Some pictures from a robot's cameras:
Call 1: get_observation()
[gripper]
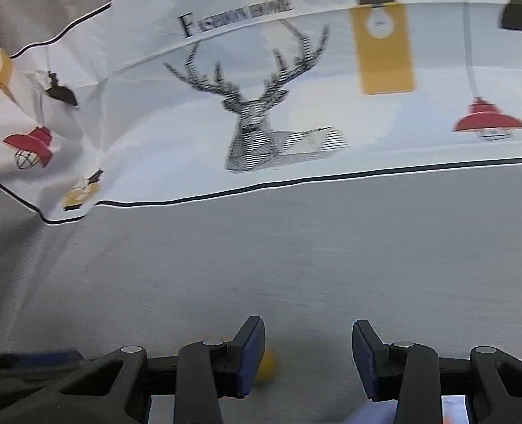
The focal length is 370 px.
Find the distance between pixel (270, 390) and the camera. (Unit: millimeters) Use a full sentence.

The distance from the camera to pixel (270, 390) is 227 mm.

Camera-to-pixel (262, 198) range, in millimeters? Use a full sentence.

Along the camera's viewing axis, pixel (262, 198) is 340 mm out.

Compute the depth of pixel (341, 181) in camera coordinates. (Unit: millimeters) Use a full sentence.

The distance from the camera to pixel (341, 181) comes out to 325 mm.

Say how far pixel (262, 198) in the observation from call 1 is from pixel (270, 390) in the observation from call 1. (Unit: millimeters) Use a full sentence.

In the real scene, pixel (262, 198) in the observation from call 1 and pixel (270, 390) in the observation from call 1 are separated by 173 mm, point to point.

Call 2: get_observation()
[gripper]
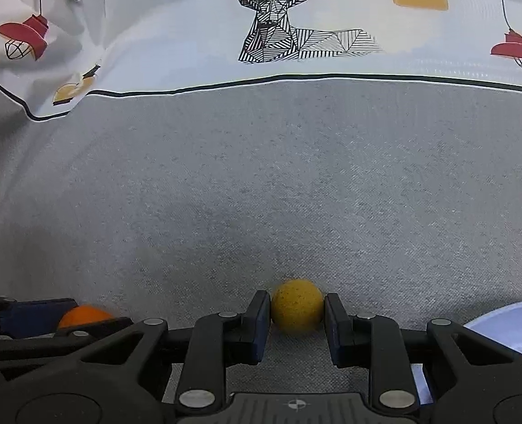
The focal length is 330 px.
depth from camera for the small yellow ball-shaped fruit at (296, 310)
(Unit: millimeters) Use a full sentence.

The range from the camera to the small yellow ball-shaped fruit at (296, 310) is 134 mm.

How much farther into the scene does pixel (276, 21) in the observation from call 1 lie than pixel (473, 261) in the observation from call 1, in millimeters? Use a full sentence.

How much farther pixel (276, 21) in the observation from call 1 is than pixel (473, 261) in the observation from call 1 from the camera: 142 mm.

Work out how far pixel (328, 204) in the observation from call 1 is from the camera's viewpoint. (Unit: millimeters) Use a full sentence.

Pixel (328, 204) in the observation from call 1 appears at a camera distance of 313 mm.

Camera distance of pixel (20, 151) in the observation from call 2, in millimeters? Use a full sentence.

Looking through the camera, pixel (20, 151) in the observation from call 2 is about 302 mm away.

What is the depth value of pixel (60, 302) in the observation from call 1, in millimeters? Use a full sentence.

The depth of pixel (60, 302) in the observation from call 1 is 324 mm.

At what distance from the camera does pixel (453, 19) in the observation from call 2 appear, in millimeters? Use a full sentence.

Pixel (453, 19) in the observation from call 2 appears at a camera distance of 262 mm.

